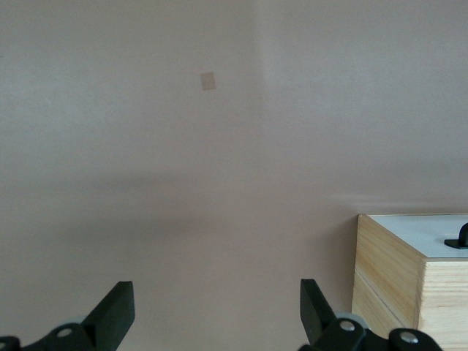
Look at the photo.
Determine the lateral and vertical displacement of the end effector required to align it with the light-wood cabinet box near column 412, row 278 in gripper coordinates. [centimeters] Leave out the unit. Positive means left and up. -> -25.5, -9.6
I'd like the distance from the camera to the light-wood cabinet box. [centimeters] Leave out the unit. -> 39.2
